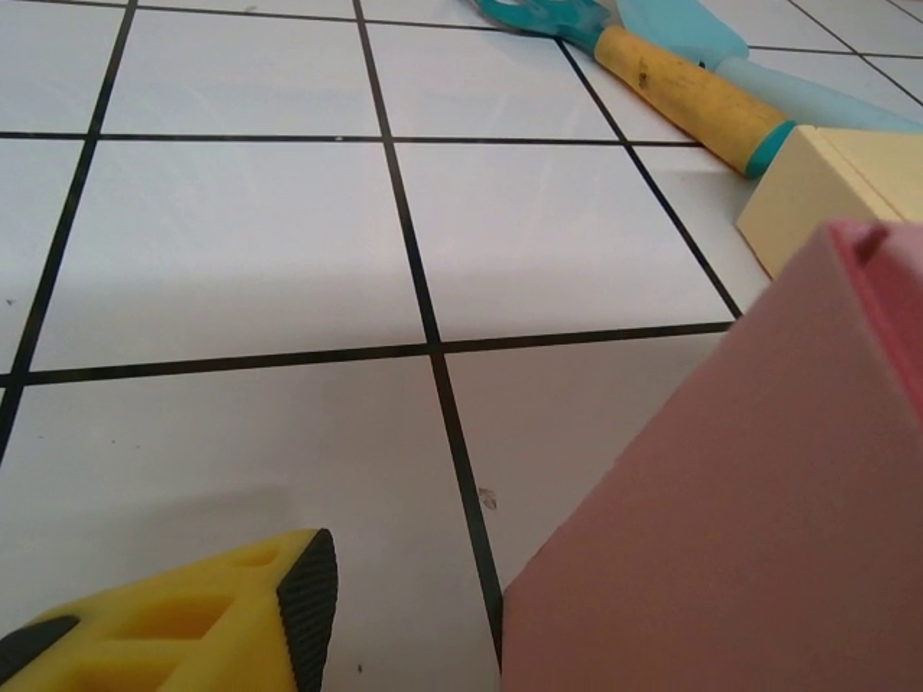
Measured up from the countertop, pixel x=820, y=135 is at 4 centimetres.
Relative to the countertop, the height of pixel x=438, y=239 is 0 centimetres.
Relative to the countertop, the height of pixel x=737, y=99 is 2 centimetres.
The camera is 12 centimetres above the countertop.
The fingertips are 3 centimetres off the countertop.
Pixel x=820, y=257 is 9 centimetres above the countertop.
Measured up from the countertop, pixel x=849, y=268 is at 10 centimetres.
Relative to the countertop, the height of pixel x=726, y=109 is 2 centimetres.
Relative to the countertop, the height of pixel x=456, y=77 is 0 centimetres.
